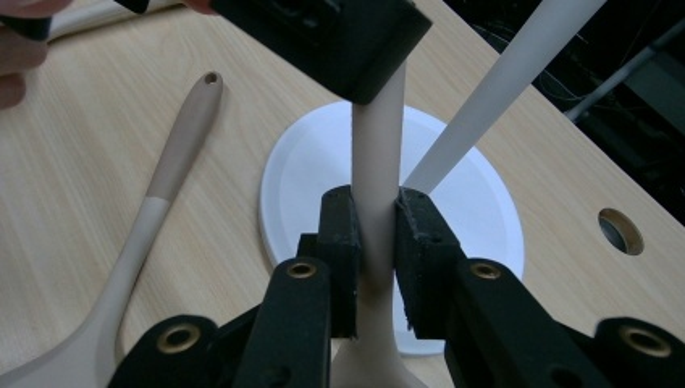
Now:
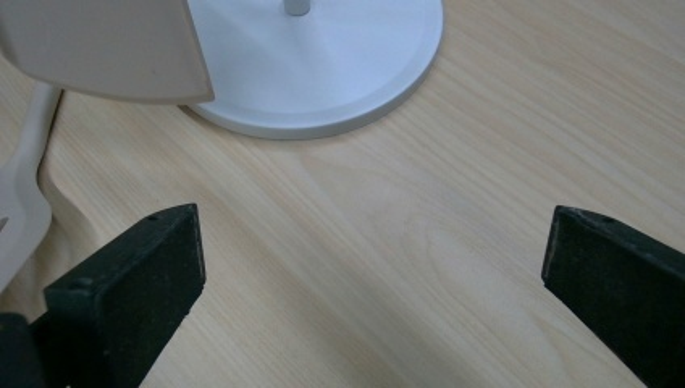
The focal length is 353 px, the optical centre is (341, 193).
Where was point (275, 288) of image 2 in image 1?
out of view
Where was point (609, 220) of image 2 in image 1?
on the gripper
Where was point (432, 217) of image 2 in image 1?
out of view
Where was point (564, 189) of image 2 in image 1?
out of view
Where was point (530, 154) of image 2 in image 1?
out of view
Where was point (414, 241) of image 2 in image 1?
out of view
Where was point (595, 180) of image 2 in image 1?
out of view
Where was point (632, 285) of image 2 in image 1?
on the gripper
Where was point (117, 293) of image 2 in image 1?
on the gripper
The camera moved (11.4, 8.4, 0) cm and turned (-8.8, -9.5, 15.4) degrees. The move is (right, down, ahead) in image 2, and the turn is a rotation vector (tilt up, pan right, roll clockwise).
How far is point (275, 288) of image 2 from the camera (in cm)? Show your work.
In image 1: out of view, so can't triangulate
Depth: about 18.3 cm
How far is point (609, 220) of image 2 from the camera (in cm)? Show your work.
In image 1: it moves with the camera, so can't triangulate
Depth: about 8.0 cm
